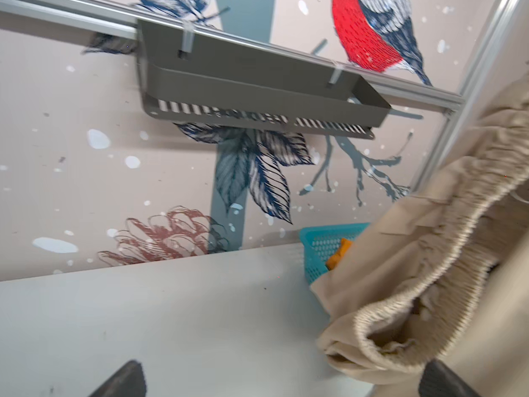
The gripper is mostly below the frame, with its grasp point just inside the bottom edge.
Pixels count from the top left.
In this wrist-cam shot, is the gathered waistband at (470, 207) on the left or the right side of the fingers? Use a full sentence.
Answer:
To line up with the gathered waistband at (470, 207), the gripper must shift right.
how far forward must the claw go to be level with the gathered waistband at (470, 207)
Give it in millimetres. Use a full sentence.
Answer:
In the pointing direction, the distance still to close between the jaws and the gathered waistband at (470, 207) is 114 millimetres.
